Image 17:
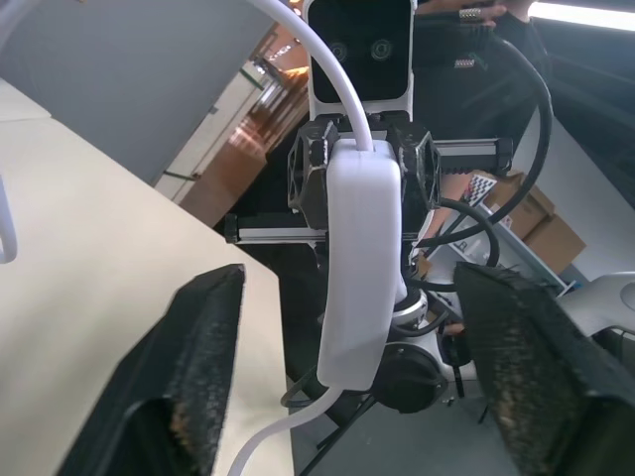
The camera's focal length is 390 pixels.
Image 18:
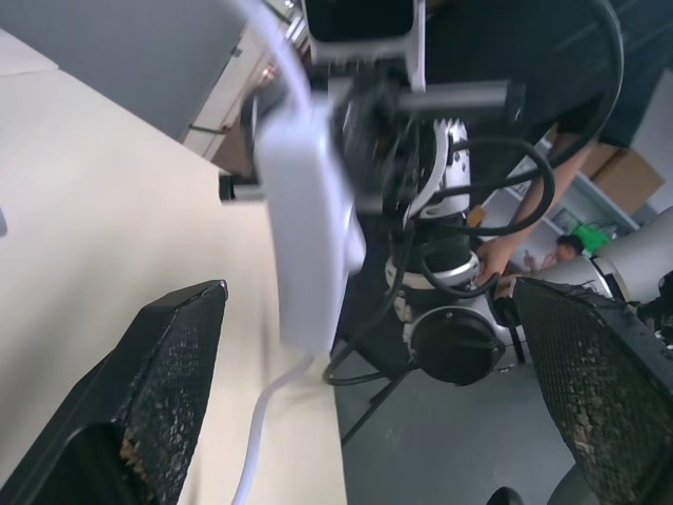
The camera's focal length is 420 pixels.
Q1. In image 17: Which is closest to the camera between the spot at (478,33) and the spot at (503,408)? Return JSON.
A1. {"answer": "spot at (503,408)"}

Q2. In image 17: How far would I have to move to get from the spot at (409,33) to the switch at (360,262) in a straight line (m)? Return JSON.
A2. {"answer_m": 0.112}

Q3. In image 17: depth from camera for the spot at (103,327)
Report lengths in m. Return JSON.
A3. {"answer_m": 0.301}

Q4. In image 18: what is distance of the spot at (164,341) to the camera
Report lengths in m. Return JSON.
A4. {"answer_m": 0.067}

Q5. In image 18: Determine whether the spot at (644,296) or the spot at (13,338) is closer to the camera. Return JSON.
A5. {"answer": "spot at (13,338)"}

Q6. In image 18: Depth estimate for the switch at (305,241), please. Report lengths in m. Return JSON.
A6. {"answer_m": 0.070}

